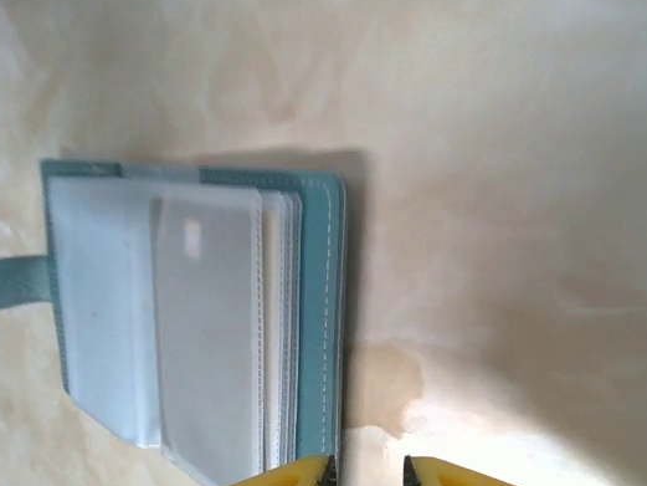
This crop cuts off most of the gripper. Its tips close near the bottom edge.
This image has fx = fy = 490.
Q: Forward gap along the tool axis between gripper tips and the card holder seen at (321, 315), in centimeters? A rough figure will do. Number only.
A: 4
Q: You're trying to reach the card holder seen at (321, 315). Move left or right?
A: left
